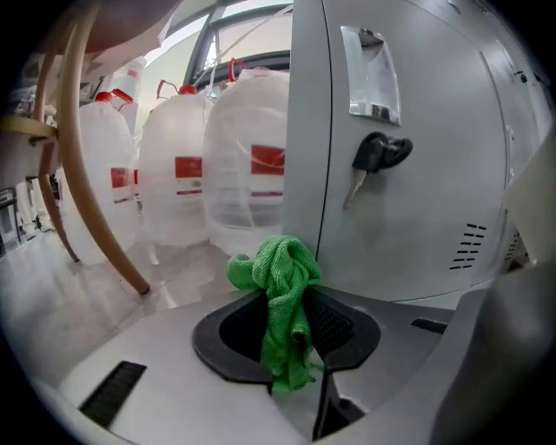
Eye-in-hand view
distance from camera to the spot at pixel (287, 337) ... 9.1 cm.
pixel of the key ... (374, 161)
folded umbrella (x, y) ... Not in this picture.
depth at the green cloth ... 8.8 cm.
